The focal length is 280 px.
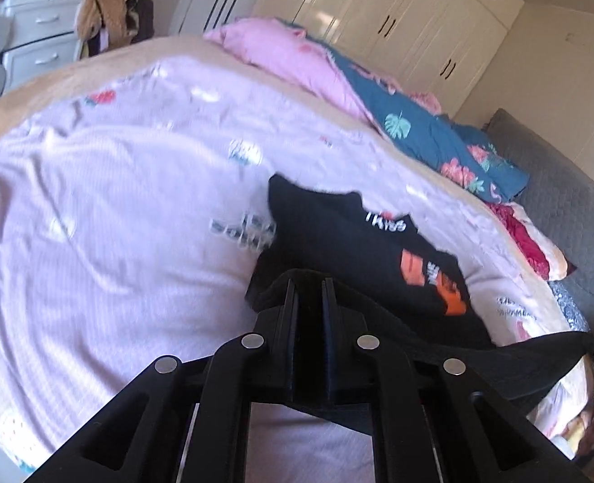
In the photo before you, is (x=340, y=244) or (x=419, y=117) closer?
(x=340, y=244)

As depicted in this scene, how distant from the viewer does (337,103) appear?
42.51 inches

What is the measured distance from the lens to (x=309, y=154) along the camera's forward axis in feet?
1.817

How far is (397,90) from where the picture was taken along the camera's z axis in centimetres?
109.8

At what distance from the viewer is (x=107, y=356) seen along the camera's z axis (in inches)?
6.23

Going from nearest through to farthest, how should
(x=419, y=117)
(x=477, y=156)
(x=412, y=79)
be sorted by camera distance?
(x=419, y=117) < (x=477, y=156) < (x=412, y=79)

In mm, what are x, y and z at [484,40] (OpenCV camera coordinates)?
(1981, -2089, 1862)

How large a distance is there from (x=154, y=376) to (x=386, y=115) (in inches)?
46.79

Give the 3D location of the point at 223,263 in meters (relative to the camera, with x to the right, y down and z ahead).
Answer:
(-0.076, 0.023, 0.280)

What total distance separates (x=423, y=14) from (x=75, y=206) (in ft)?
9.882

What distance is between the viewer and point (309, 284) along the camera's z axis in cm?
12.9

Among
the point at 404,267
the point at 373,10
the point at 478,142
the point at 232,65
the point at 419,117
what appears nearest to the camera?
the point at 404,267

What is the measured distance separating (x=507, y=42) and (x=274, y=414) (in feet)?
11.803

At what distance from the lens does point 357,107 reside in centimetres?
106.6

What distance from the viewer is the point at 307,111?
0.691 m

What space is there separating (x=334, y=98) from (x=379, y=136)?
257mm

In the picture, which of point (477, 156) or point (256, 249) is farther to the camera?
point (477, 156)

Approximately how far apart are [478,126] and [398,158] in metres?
2.144

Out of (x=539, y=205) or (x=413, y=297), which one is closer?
(x=413, y=297)

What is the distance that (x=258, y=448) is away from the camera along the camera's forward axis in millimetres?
162

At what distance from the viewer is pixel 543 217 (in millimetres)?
1186

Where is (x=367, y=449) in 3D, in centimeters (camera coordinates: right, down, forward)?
(5.9, 18.5, 19.0)

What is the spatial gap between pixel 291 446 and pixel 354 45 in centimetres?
285.9
